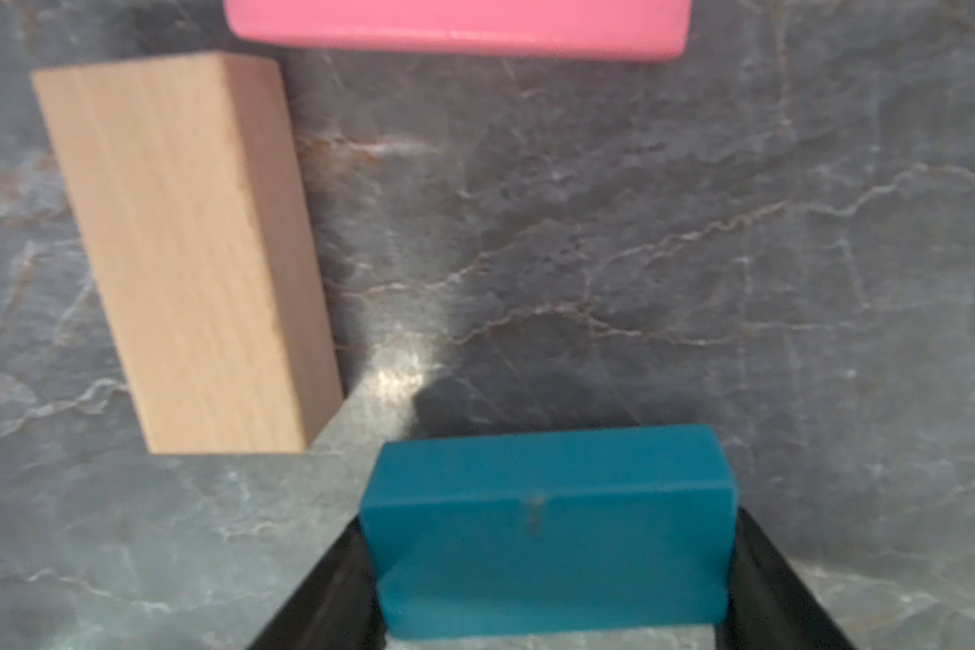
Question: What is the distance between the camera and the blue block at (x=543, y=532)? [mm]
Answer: Roughly 79 mm.

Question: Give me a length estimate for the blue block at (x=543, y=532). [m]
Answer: Roughly 0.059 m.

